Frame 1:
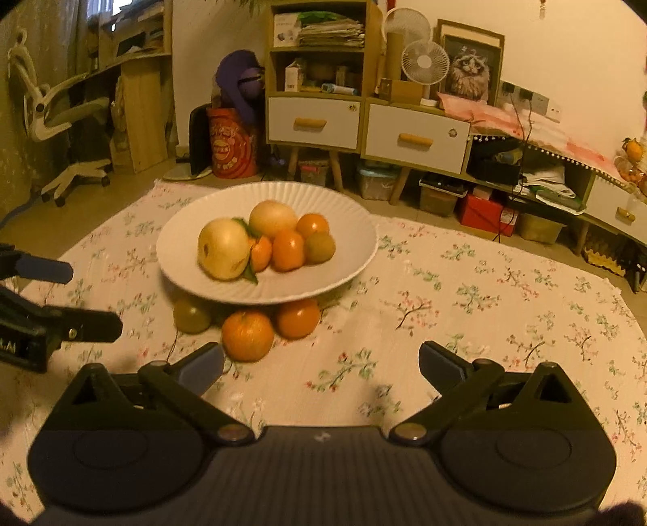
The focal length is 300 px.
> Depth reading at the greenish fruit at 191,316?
22.0 centimeters
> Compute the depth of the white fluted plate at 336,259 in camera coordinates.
27.4 centimeters
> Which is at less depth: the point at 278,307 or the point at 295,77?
the point at 278,307
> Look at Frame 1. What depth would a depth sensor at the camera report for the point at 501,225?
101.8 centimeters
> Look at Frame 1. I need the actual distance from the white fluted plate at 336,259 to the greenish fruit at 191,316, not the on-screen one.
13.6 centimeters
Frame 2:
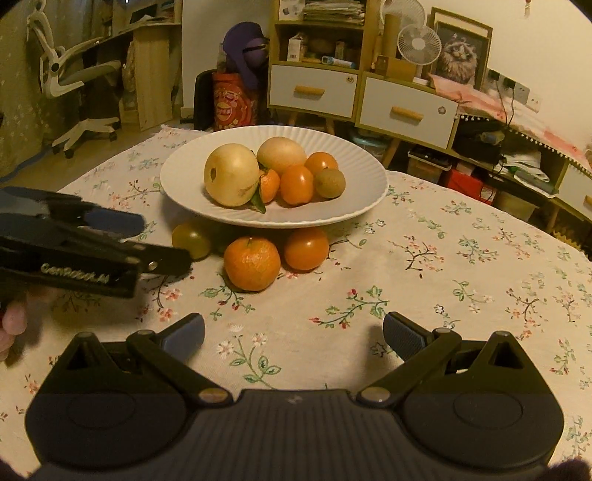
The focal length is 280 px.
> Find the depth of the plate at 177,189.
21.2 centimeters
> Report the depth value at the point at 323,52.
96.4 centimeters
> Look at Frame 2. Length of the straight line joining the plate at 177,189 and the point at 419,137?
100.0 centimeters
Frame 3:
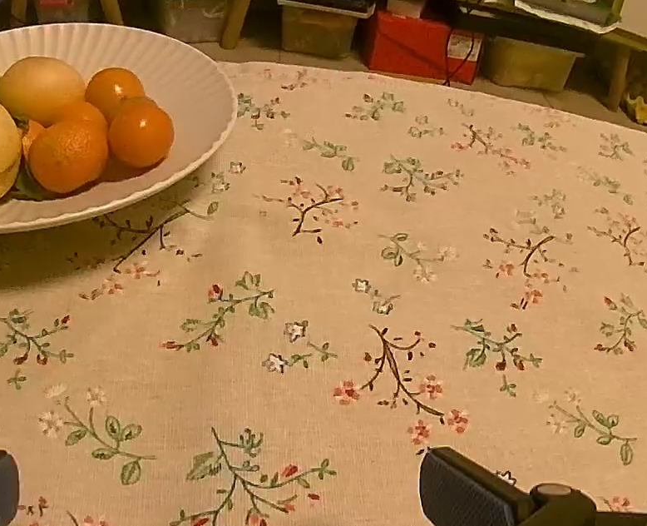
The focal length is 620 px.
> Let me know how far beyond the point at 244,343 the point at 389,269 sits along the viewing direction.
5.0 centimeters
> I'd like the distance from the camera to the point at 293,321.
25.8 centimeters
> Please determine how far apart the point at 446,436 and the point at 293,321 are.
7.9 centimeters
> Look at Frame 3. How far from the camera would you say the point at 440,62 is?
121.7 centimeters
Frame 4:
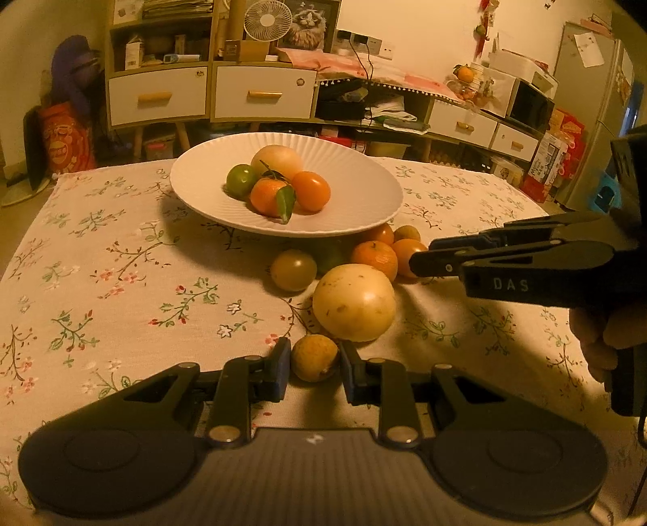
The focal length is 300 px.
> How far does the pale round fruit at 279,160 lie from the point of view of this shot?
25.9 centimeters
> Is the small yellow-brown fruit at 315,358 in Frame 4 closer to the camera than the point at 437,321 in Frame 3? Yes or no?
yes
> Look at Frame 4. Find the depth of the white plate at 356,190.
29.2 centimeters
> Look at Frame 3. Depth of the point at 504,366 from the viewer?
26.0 centimeters
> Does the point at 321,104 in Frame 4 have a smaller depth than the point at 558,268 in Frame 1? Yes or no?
no
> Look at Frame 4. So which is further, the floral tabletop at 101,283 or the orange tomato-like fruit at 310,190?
the orange tomato-like fruit
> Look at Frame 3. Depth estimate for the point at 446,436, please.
22.9 centimeters
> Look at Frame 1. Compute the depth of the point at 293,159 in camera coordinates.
119.0 centimeters
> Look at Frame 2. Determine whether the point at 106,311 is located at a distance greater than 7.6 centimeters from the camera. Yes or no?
yes
